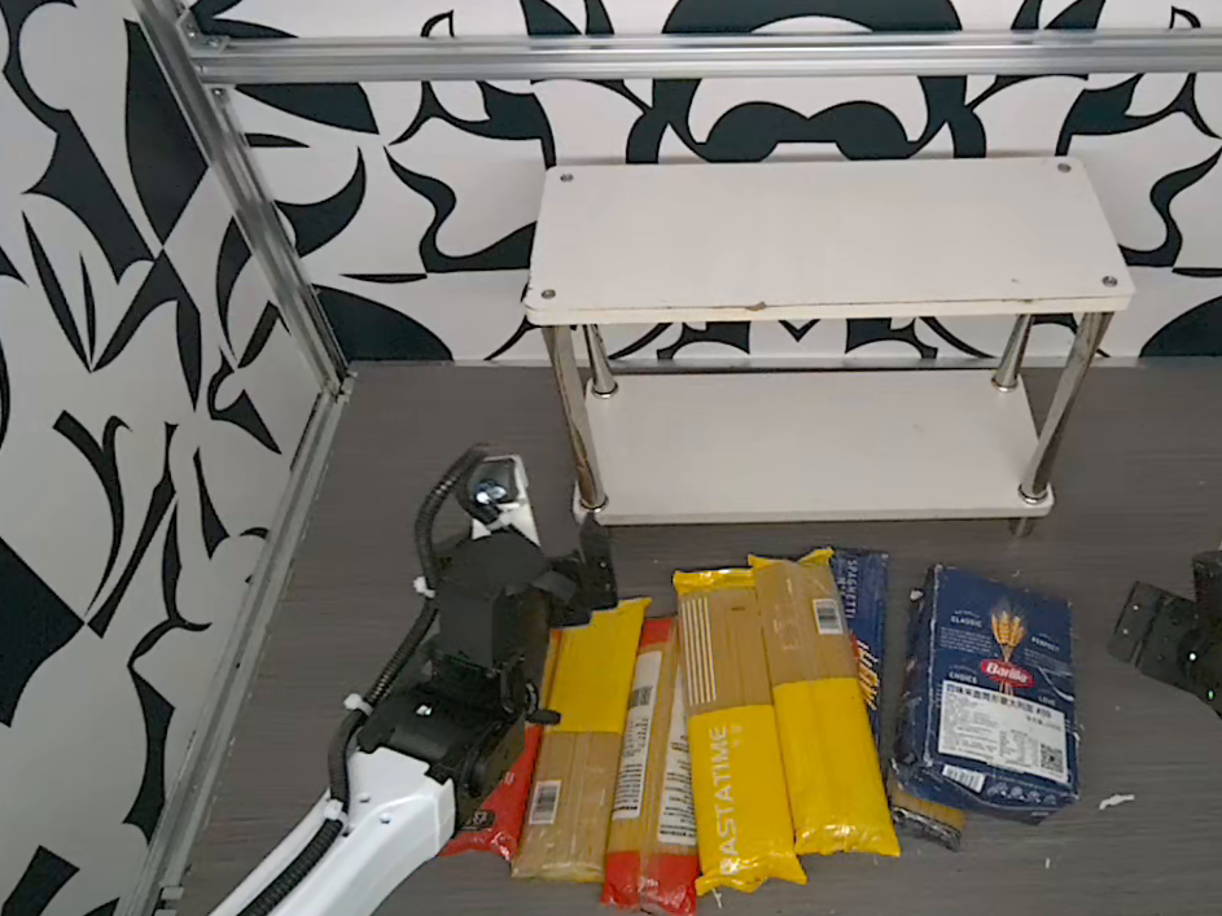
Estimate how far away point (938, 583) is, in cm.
92.1
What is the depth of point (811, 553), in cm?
100.8
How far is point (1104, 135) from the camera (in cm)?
102.9
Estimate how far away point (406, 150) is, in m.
1.048
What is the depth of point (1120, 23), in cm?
95.2
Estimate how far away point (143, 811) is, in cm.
89.2
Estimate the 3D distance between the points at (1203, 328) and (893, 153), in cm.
49.3
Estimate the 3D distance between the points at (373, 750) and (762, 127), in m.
0.738
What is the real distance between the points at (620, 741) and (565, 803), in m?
0.072
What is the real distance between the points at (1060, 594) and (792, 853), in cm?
35.1
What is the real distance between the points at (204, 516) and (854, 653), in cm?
67.8
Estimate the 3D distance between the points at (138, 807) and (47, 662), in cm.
18.8
